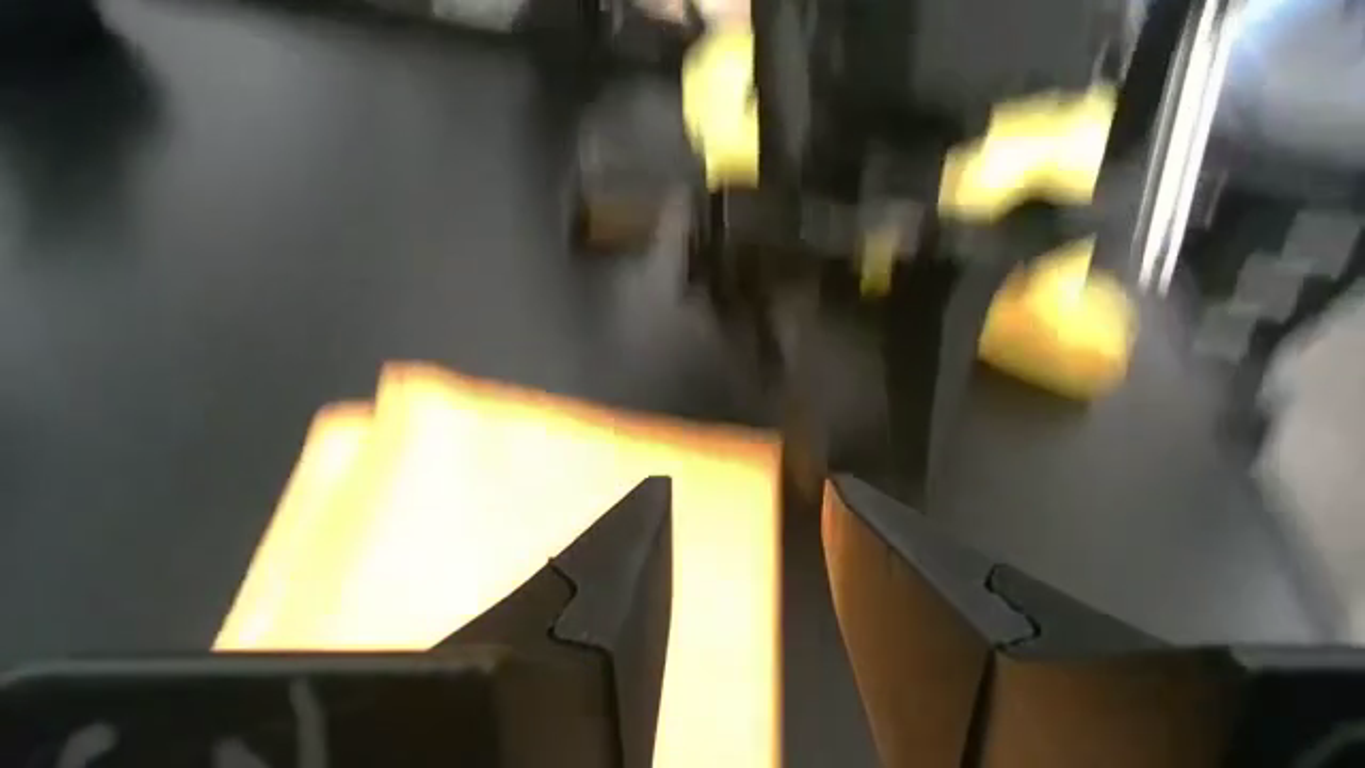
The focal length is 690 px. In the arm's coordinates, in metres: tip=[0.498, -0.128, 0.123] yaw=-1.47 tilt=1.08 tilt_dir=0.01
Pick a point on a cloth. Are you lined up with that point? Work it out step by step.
Cloth: pixel (491, 513)
Going straight down, the gripper lands at: (657, 729)
Gap right in the picture ≈ -0.059 m
Gap up in the picture ≈ 0.065 m
Picture right, in the arm's axes = (cos(yaw), sin(yaw)) = (cos(-1.47), sin(-1.47)) = (0.101, -0.995)
Picture up, in the arm's axes = (-sin(yaw), cos(yaw)) = (0.995, 0.101)
Move = gap right × picture right + gap up × picture up = -0.059 × (0.101, -0.995) + 0.065 × (0.995, 0.101) = (0.059, 0.065) m
New position = tip + move = (0.498, -0.128) + (0.059, 0.065) = (0.557, -0.063) m
Length of the move = √(0.059² + 0.065²) = 0.088 m
Lined up (within 0.02 m)? 0.088 ≥ 0.02, so no
